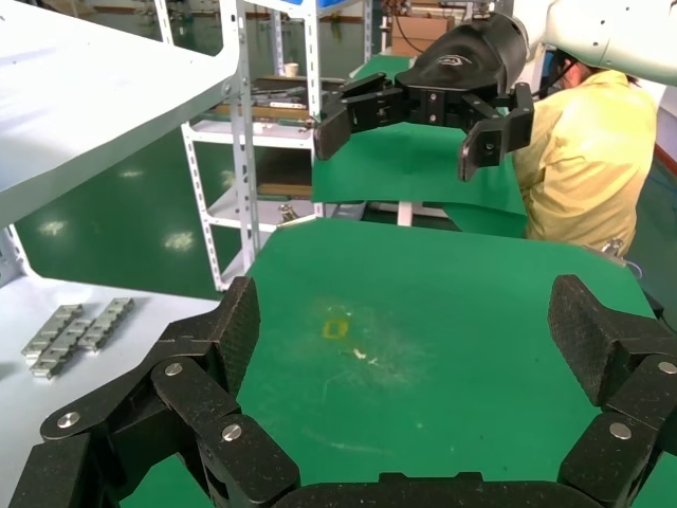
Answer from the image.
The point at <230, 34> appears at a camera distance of 55.4 centimetres.
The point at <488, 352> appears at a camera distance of 54.4 centimetres.
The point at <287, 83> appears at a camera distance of 168.2 centimetres.
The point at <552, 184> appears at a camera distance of 125.8 centimetres.
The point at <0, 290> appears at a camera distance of 78.4 centimetres.
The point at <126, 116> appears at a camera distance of 43.5 centimetres.
